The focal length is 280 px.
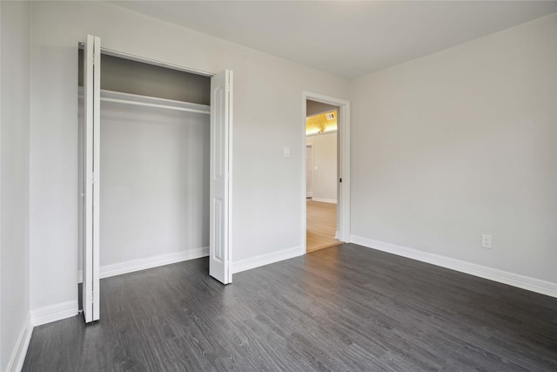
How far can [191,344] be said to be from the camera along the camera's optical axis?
179 centimetres

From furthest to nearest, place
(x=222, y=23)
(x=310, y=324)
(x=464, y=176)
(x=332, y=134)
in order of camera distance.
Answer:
1. (x=332, y=134)
2. (x=464, y=176)
3. (x=222, y=23)
4. (x=310, y=324)

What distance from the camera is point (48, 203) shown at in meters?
2.04

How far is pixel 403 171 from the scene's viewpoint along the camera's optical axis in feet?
11.9

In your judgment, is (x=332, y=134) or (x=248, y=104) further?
(x=332, y=134)

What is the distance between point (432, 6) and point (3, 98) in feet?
9.72

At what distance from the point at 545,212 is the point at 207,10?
3475mm

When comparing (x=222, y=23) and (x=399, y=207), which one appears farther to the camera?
(x=399, y=207)

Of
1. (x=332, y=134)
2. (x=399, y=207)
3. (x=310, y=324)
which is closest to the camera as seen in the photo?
(x=310, y=324)

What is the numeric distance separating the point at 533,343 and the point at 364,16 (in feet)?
8.95

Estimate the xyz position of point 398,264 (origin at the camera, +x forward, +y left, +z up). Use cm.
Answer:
(332, -142, -93)

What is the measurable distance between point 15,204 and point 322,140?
8910 mm

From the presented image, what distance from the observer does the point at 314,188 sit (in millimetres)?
10219

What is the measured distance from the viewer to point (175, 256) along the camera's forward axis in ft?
11.0

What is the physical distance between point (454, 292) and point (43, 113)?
364cm

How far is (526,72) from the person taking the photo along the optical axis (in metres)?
2.62

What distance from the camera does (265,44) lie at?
3037mm

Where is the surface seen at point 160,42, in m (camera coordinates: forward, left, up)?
(2.54, 1.07, 1.30)

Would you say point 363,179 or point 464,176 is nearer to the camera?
point 464,176

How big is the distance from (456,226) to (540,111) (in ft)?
4.36

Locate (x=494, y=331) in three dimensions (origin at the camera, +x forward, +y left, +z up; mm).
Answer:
(1925, -1484, -997)

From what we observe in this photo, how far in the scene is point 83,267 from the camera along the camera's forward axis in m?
2.02

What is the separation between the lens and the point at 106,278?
282cm
